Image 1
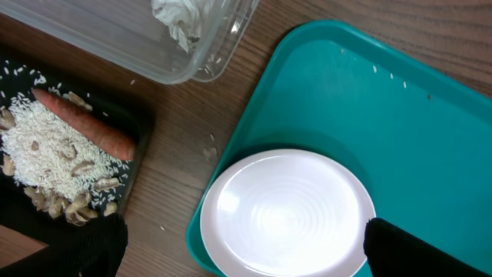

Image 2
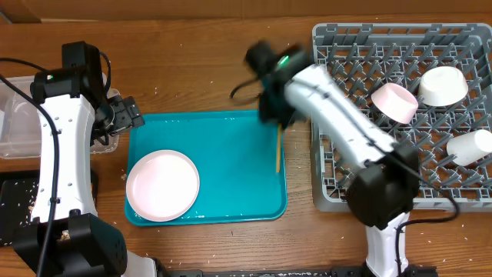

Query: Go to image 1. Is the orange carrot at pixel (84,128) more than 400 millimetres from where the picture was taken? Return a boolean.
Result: False
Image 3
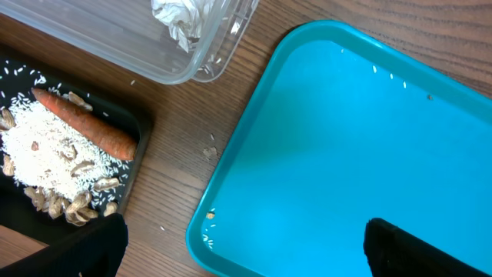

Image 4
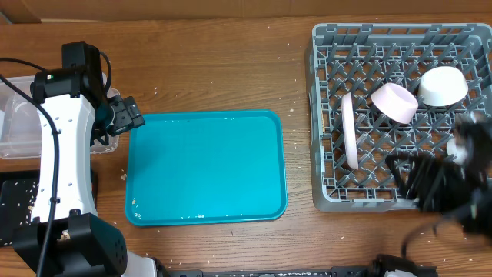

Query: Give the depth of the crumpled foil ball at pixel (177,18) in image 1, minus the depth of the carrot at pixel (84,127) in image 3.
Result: -55 millimetres
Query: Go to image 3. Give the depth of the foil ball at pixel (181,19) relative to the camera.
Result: 199 millimetres
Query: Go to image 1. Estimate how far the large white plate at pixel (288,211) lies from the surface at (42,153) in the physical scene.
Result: 293 millimetres
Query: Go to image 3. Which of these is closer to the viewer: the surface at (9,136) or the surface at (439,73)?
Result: The surface at (439,73)
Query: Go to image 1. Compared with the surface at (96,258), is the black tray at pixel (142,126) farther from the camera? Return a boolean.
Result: True
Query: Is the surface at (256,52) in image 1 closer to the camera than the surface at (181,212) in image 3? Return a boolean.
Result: True
